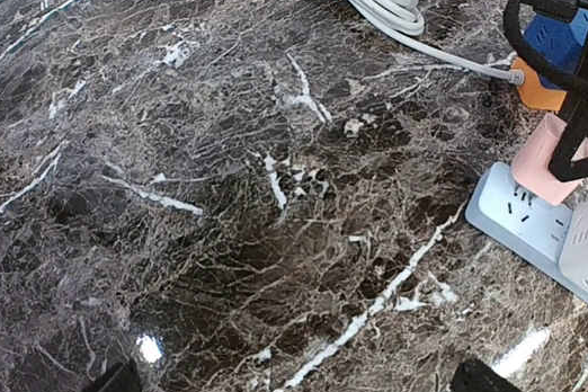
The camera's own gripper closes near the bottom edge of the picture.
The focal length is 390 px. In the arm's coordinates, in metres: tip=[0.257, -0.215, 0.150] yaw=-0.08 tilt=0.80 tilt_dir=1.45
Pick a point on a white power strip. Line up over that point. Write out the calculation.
White power strip: at (520, 221)
Where the gripper would land: (291, 357)
Gap right in the image ≈ 0.154 m
Gap up in the image ≈ 0.075 m
Image right, in the arm's axes = (cos(yaw), sin(yaw)) = (cos(-0.08), sin(-0.08)) = (0.997, -0.080)
Image up, in the arm's axes = (-sin(yaw), cos(yaw)) = (0.080, 0.997)
Move = gap right × image right + gap up × image up = 0.154 × (0.997, -0.080) + 0.075 × (0.080, 0.997) = (0.160, 0.062) m
New position = tip + move = (0.257, -0.215) + (0.160, 0.062) = (0.417, -0.153) m
Length of the move = √(0.160² + 0.062²) = 0.172 m
Lined up before moving (within 0.02 m)? 0.172 ≥ 0.02, so no
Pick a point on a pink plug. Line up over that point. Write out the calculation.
Pink plug: at (531, 174)
Where the gripper would land: (291, 357)
Gap right in the image ≈ 0.147 m
Gap up in the image ≈ 0.095 m
Image right, in the arm's axes = (cos(yaw), sin(yaw)) = (cos(-0.08), sin(-0.08)) = (0.997, -0.080)
Image up, in the arm's axes = (-sin(yaw), cos(yaw)) = (0.080, 0.997)
Move = gap right × image right + gap up × image up = 0.147 × (0.997, -0.080) + 0.095 × (0.080, 0.997) = (0.154, 0.083) m
New position = tip + move = (0.257, -0.215) + (0.154, 0.083) = (0.411, -0.132) m
Length of the move = √(0.154² + 0.083²) = 0.175 m
Lined up before moving (within 0.02 m)? 0.175 ≥ 0.02, so no
